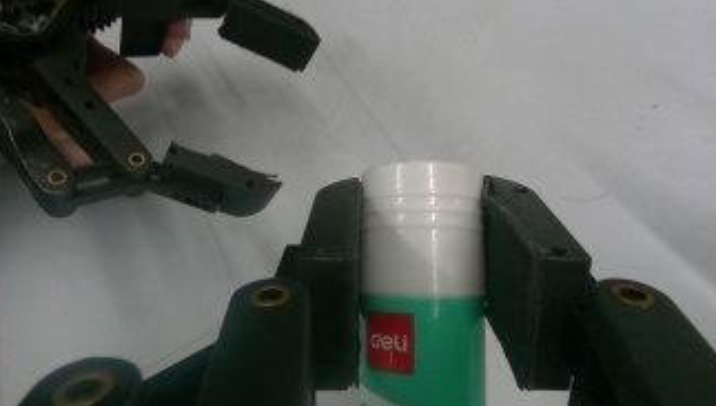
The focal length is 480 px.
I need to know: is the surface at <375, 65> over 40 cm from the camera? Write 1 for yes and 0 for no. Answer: 0
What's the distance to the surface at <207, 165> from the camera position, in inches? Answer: 6.4 in.
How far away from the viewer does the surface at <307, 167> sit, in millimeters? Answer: 231 mm.
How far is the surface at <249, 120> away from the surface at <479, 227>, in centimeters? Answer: 19.8 cm.
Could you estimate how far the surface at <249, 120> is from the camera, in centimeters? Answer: 25.6 cm.
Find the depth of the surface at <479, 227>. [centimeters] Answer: 8.0 cm.
